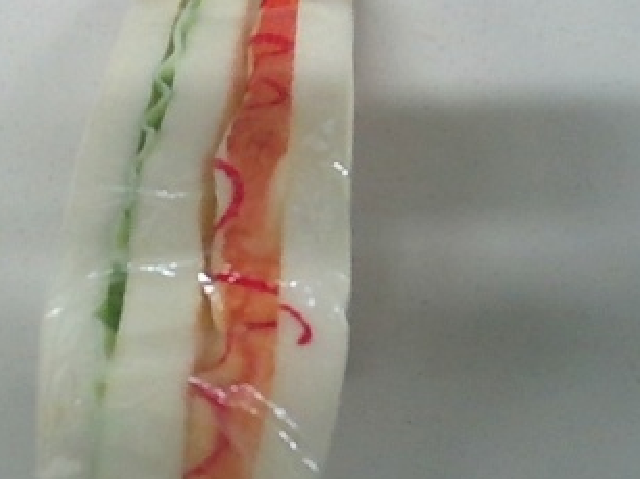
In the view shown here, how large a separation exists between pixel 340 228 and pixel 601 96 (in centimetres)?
10.3

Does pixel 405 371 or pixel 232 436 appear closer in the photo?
pixel 232 436

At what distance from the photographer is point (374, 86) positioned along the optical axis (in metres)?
0.206

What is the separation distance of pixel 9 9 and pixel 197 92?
77 mm

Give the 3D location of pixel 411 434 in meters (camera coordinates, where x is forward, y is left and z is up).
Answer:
(0.236, -0.026, -0.056)

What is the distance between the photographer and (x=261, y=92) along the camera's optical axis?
0.153m

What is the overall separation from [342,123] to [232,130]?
2.0 centimetres

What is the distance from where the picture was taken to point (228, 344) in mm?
123

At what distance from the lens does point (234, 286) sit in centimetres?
12.8

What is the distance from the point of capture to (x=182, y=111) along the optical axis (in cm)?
14.9

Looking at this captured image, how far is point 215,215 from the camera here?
5.31 inches

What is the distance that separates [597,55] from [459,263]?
62 millimetres

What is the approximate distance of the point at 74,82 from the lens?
8.00 inches

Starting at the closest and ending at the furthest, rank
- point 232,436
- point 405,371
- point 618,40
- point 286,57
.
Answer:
point 232,436, point 286,57, point 618,40, point 405,371

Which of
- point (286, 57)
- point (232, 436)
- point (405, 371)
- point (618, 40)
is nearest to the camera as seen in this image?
point (232, 436)

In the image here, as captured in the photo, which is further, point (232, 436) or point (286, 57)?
point (286, 57)

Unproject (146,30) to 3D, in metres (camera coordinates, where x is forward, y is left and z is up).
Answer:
(0.167, 0.036, 0.044)

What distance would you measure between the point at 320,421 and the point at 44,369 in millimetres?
44

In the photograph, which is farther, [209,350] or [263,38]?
[263,38]

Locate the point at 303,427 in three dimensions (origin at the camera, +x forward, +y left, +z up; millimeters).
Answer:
(123, 3, -29)

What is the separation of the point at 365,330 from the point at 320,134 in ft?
0.298

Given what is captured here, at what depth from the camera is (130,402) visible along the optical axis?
0.118 m

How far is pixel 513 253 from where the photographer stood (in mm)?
220
